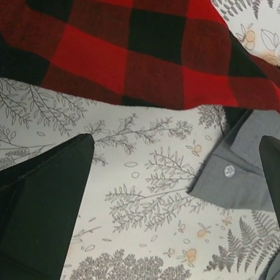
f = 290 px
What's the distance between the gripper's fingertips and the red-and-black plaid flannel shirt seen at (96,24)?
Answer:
3.5in, roughly.
